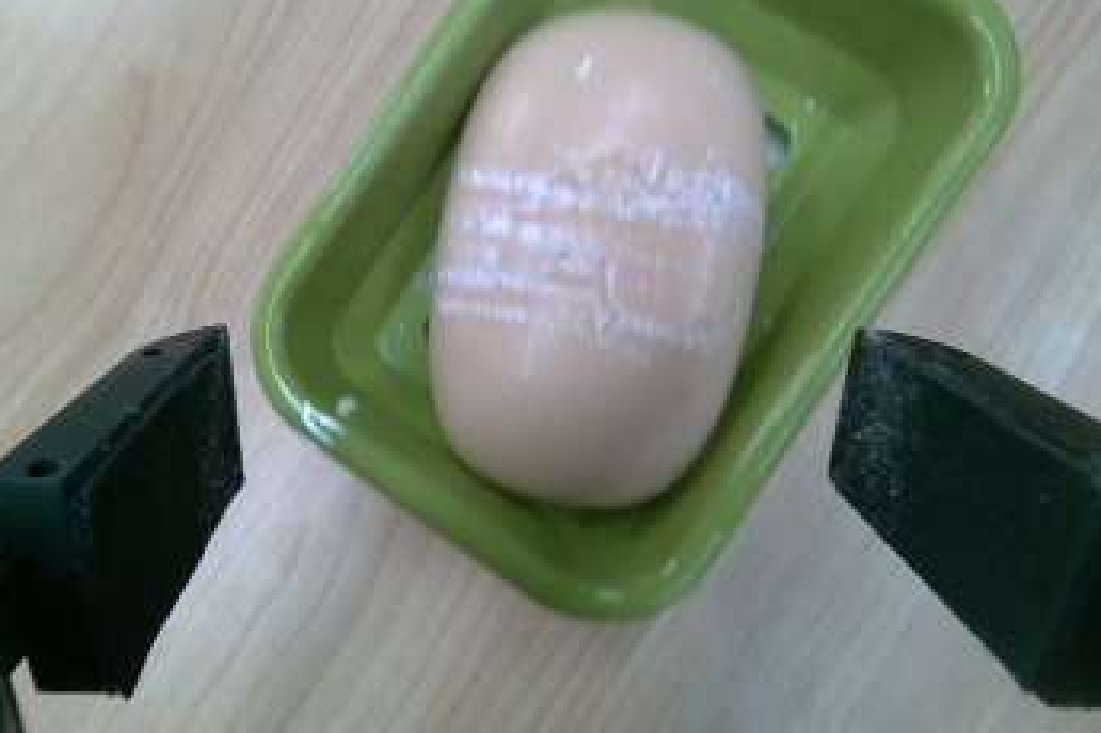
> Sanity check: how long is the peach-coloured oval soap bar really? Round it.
Approx. 0.09 m.
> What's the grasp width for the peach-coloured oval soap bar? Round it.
Approx. 0.05 m.
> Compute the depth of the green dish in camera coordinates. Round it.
Approx. 0.14 m.
